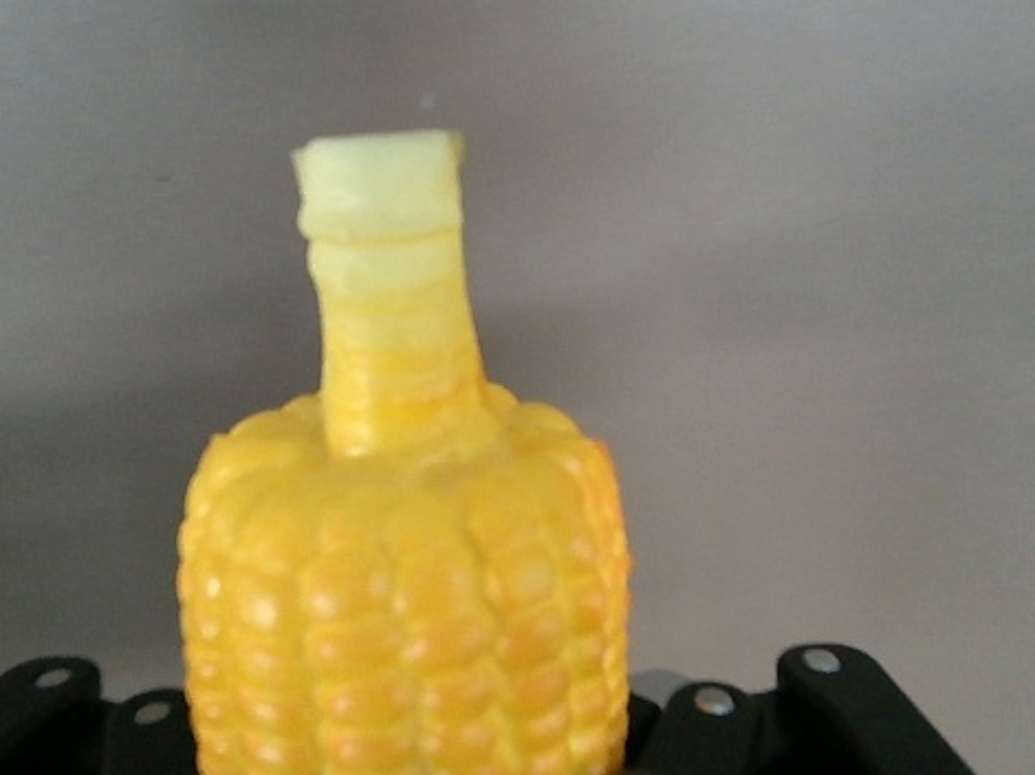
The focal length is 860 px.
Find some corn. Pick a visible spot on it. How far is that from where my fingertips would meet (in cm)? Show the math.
Where the fingertips would meet: pixel (451, 610), depth ≈ 16.4 cm
Corn: pixel (404, 650), depth ≈ 8.3 cm
Forward = object depth - fingertip depth = 8.3 - 16.4 = -8.1 cm
Right of the fingertips ≈ 0.1 cm
Down from the fingertips ≈ -2.6 cm
Total distance = sqrt(forward^2 + right^2 + down^2) = sqrt((-8.1)^2 + 0.1^2 + (-2.6)^2) = 8.5 cm
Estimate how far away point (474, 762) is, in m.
0.086
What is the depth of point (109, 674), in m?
0.331
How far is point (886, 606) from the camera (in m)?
0.298
